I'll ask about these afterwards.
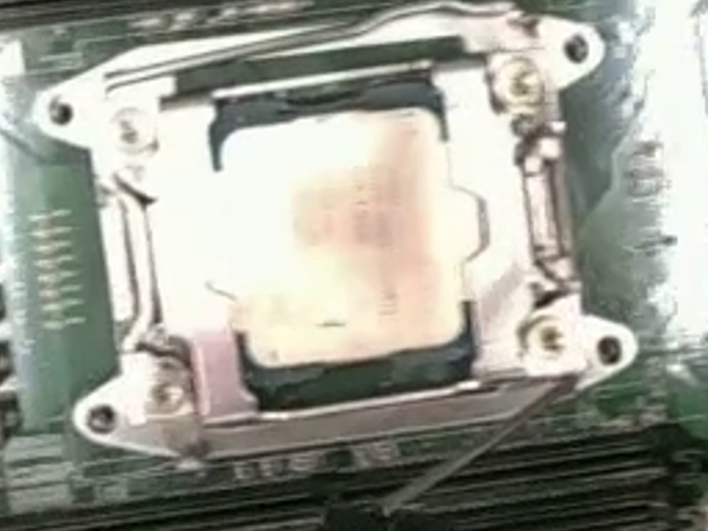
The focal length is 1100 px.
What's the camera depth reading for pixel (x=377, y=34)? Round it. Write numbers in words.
twenty centimetres

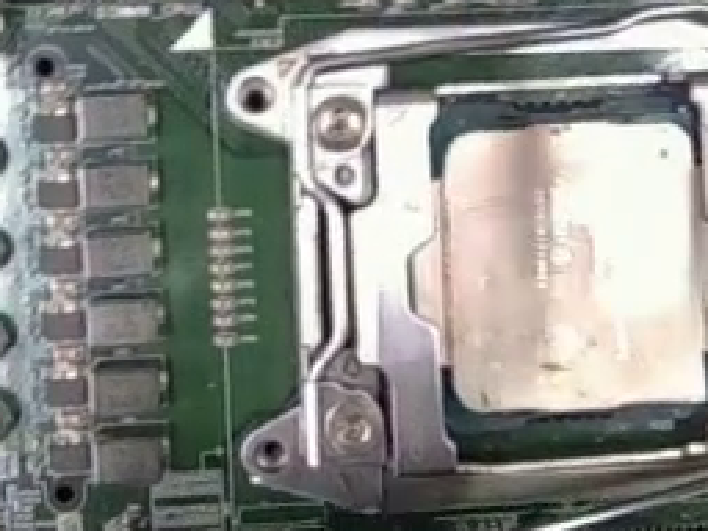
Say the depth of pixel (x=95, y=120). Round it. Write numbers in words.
sixteen centimetres

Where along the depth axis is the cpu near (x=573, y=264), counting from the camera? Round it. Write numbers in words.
seventeen centimetres

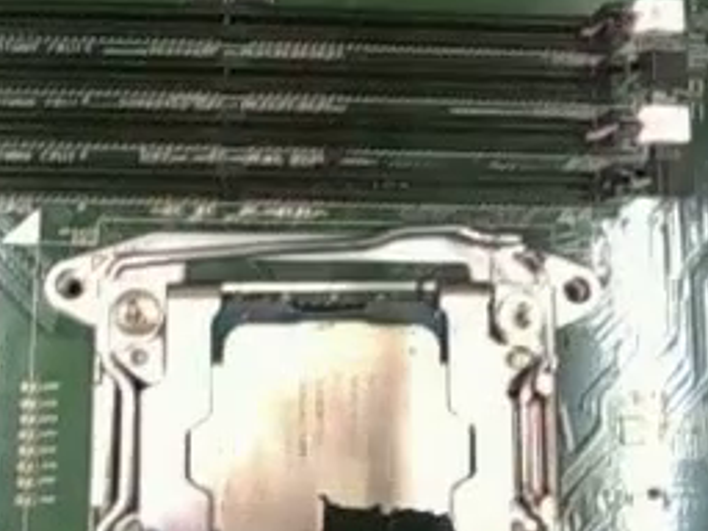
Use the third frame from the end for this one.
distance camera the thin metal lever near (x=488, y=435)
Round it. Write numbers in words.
twenty-one centimetres

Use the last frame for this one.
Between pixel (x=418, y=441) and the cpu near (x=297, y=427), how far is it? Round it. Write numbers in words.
two centimetres

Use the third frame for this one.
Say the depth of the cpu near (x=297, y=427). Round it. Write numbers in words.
twenty centimetres

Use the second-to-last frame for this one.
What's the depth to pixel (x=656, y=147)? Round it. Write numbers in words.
seventeen centimetres

